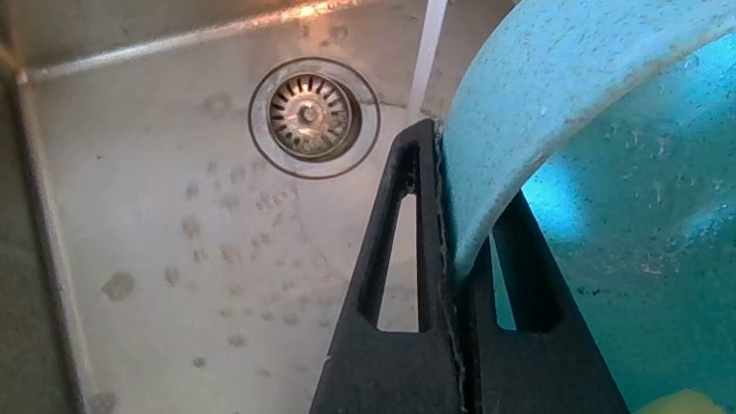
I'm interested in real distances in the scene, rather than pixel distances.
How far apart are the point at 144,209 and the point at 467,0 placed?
1.161 feet

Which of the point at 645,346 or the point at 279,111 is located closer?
the point at 645,346

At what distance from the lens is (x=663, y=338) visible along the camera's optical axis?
18.6 centimetres

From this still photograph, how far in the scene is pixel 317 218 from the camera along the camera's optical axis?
53.7cm

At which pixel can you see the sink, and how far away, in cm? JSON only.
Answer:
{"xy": [147, 251], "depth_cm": 51.4}

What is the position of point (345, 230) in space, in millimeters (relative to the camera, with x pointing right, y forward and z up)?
(-19, 536, -19)

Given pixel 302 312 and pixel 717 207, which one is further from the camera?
pixel 302 312

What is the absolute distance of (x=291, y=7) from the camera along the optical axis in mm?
570

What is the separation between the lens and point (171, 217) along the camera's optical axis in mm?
523

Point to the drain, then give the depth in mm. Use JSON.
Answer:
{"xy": [311, 116], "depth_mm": 558}

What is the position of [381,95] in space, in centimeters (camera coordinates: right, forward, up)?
(1.2, 56.8, 10.2)

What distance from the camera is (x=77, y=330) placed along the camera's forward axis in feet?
1.61

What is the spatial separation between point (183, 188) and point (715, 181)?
0.43 m

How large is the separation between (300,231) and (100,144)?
185 mm

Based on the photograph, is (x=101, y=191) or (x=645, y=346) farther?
(x=101, y=191)

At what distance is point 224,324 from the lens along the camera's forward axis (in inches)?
19.98

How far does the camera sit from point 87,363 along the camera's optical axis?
0.49 meters

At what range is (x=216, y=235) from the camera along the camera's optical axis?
524 millimetres

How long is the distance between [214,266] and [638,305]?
38.8 cm
